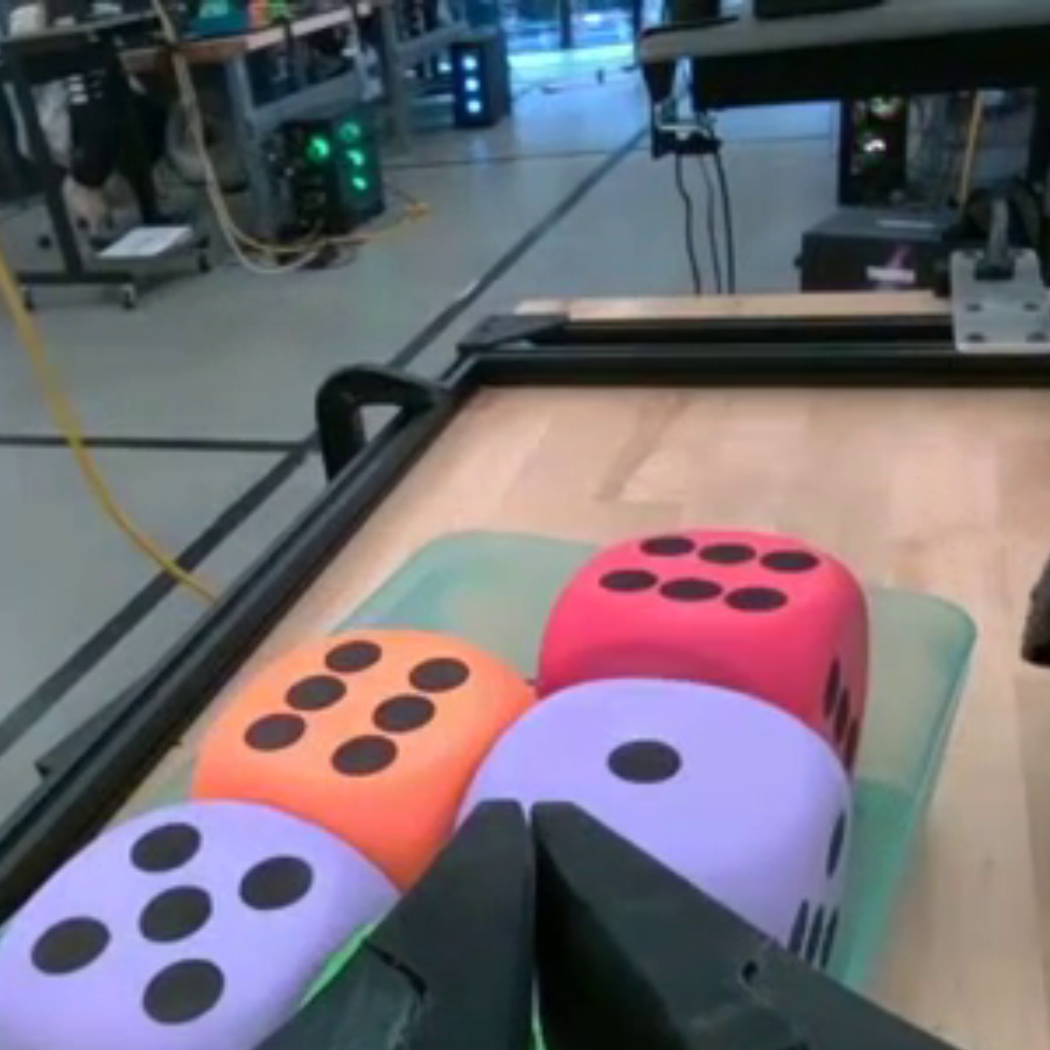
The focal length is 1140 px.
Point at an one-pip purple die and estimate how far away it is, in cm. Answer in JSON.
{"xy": [694, 768], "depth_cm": 25.4}
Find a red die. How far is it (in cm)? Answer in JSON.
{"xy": [701, 607], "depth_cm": 30.1}
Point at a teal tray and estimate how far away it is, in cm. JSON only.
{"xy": [453, 575], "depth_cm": 42.5}
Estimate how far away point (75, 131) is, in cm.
447.6
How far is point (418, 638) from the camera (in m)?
0.324
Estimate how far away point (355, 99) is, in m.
4.812
